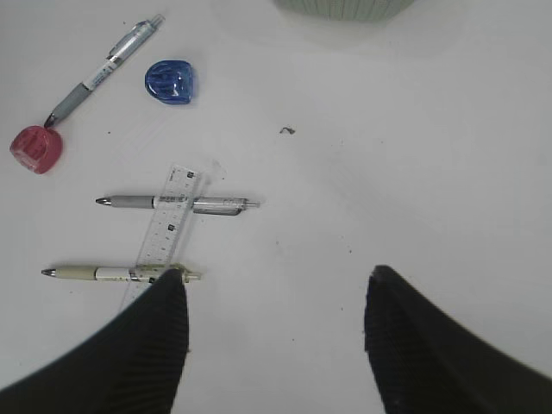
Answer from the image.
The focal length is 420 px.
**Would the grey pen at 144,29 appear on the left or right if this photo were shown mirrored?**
right

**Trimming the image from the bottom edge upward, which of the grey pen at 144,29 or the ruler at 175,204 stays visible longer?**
the grey pen

